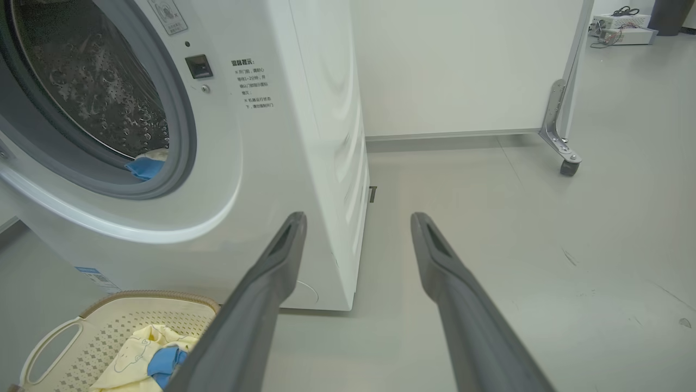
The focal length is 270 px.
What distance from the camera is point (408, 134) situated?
855mm

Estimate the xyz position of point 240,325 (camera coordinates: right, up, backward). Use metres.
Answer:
(-0.025, -0.025, -0.063)

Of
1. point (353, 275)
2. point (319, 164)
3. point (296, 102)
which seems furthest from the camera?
point (353, 275)

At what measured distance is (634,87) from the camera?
1148 mm

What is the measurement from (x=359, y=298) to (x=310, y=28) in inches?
16.75

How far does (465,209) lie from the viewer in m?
0.67

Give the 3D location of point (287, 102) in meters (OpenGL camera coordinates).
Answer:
(-0.050, 0.100, -0.232)

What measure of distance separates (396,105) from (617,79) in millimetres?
1312

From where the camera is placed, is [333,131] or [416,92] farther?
[416,92]

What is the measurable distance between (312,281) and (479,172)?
24.50 inches

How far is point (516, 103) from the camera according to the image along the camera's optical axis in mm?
765

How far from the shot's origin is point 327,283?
409 millimetres

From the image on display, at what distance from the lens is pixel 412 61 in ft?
2.37

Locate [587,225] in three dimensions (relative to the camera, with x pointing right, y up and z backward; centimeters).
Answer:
(53.6, -1.5, -57.5)

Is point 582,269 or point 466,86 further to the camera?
point 466,86

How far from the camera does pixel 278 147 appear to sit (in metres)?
0.26

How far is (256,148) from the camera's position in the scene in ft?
0.86

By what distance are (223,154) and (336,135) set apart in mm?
164

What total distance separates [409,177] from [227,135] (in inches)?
24.26

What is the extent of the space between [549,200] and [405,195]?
0.35 meters

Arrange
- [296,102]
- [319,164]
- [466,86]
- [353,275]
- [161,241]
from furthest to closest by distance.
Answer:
[466,86] → [353,275] → [161,241] → [319,164] → [296,102]

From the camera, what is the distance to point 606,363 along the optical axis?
37.0cm

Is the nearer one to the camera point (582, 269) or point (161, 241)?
point (161, 241)
